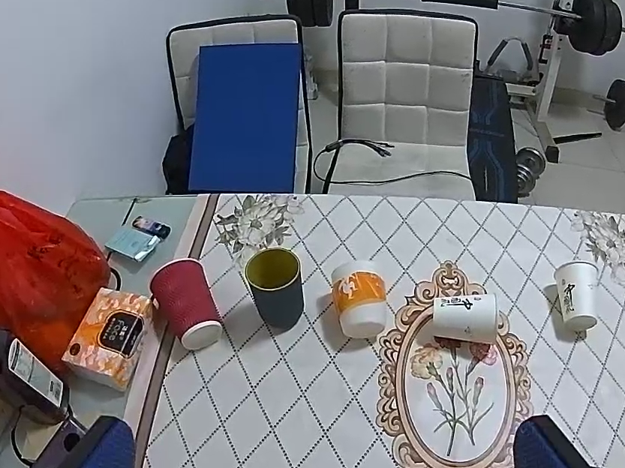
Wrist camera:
Input: If the white paper cup near (577, 295) started tipping sideways toward the red ribbed cup near (185, 303), which side of the white paper cup near (577, 295), right or left as the camera sees it, would need a brace?
Output: left
Input: If a robot sorting these two by position mixed up its rule and ordered them right-to-left instead of left-to-right, which comes first, the bottle near (9, 367) or the white paper cup near (577, 295)?
Output: the white paper cup
Input: From the camera's view, which side of the red ribbed cup near (185, 303) should you push, left or right, to slide it away from the orange-and-white cup near (359, 299)?
Output: right
